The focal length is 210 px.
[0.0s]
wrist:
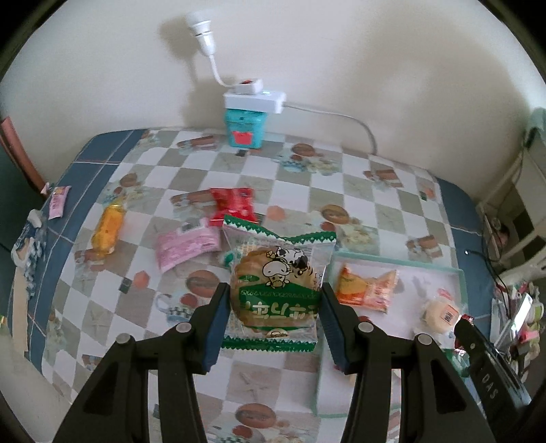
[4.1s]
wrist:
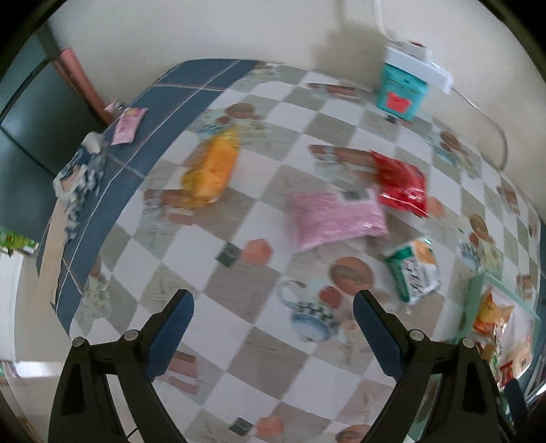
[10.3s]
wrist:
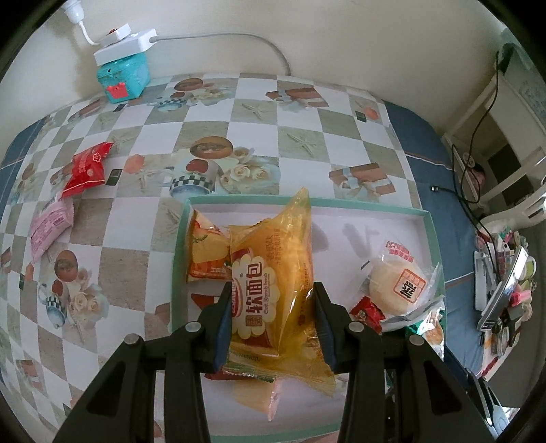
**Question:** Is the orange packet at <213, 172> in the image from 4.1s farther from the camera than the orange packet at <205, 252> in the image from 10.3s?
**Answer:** Yes.

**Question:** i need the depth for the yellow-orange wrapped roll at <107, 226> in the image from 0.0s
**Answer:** 10 inches.

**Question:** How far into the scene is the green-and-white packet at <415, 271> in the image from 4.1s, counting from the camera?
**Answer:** 7 inches.

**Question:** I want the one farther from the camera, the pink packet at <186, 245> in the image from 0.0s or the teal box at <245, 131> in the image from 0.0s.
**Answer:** The teal box.

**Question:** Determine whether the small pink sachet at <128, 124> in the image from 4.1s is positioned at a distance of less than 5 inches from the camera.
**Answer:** No.

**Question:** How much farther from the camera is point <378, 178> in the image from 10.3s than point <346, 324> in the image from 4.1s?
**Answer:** 3 inches.

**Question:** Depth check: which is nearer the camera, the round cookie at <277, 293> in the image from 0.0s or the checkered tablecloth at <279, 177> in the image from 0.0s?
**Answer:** The round cookie.

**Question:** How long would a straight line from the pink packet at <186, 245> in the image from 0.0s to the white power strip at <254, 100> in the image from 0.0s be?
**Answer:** 11 inches.

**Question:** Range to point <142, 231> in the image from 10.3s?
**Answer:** 7 inches.

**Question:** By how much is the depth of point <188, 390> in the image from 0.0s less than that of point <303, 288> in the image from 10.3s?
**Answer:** 2 inches.

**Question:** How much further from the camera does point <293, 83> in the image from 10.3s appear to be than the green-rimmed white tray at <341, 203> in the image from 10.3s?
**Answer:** 4 inches.

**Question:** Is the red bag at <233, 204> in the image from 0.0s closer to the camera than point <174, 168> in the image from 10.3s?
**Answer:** No.

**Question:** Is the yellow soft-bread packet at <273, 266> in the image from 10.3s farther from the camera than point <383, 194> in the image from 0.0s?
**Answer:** No.

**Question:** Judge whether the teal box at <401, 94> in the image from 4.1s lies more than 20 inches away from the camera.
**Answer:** No.

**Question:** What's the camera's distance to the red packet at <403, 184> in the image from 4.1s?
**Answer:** 8 inches.

